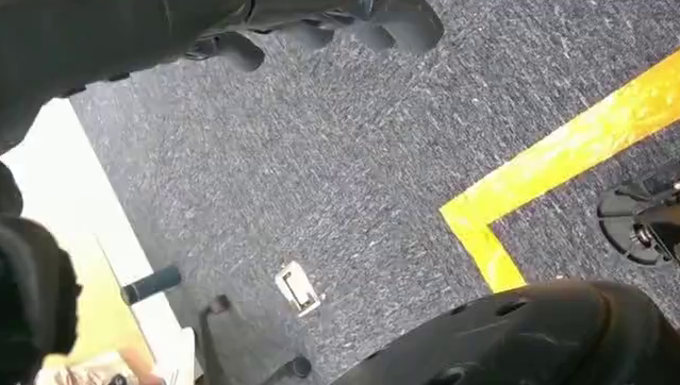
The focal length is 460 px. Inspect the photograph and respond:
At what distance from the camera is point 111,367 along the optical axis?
1.537 m

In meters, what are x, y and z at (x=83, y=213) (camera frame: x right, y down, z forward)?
(-0.993, 0.080, 1.731)

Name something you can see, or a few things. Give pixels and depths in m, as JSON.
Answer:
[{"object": "grey carpet", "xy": [318, 179], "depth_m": 0.939}]

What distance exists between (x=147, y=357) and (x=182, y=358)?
125mm

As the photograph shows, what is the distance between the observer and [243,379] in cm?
142.5

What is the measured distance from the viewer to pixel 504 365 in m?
0.081

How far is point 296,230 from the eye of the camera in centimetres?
104.6

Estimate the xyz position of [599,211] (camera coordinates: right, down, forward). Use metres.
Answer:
(0.315, 0.023, 0.556)

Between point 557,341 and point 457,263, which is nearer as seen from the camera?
point 557,341

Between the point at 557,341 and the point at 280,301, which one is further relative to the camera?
the point at 280,301

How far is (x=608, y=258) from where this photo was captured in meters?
0.583

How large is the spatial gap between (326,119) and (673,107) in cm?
54.4

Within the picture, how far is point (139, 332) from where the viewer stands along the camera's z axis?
1.645 metres

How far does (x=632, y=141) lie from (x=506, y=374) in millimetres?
551

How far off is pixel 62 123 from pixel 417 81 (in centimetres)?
169.7

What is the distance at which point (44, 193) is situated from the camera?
5.554 ft

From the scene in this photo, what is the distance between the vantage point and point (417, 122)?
73.2cm
